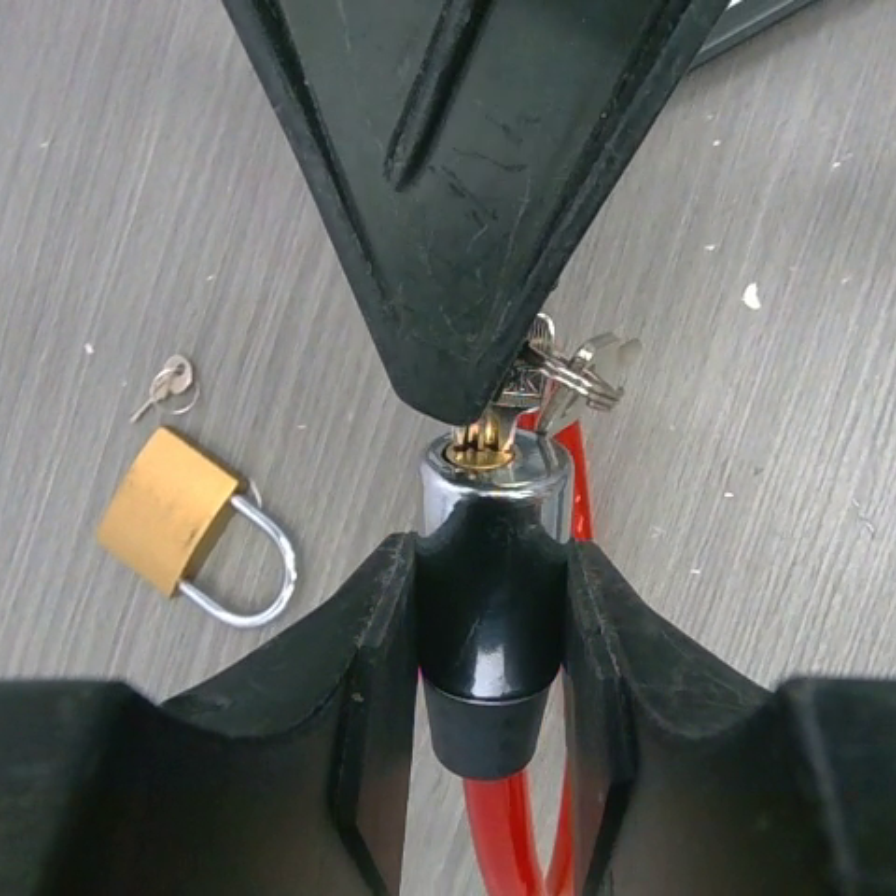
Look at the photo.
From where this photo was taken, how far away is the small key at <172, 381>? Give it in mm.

Somewhere near 394 millimeters.

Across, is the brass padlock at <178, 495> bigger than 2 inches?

Yes

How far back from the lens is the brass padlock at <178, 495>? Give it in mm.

Approximately 375 millimeters.

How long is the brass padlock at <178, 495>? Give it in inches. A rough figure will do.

Around 4 inches, longest side.

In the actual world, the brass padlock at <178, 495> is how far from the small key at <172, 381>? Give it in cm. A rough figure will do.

Roughly 6 centimeters.

